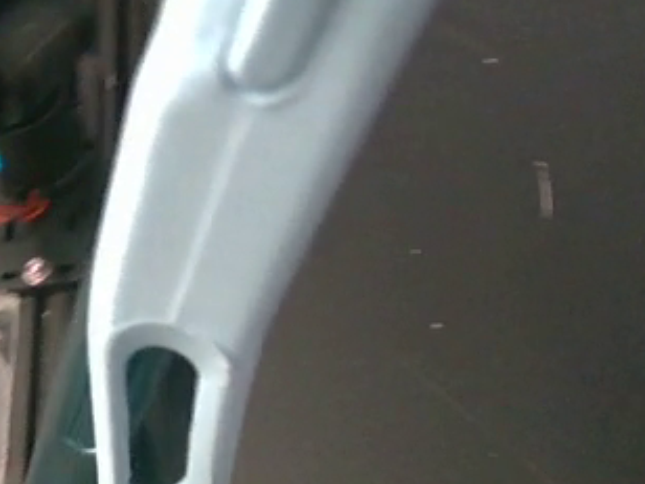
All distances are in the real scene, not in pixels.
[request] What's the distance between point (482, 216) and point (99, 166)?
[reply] 0.240 m
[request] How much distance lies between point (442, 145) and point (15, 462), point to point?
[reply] 0.318 m
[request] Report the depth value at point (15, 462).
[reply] 0.412 m
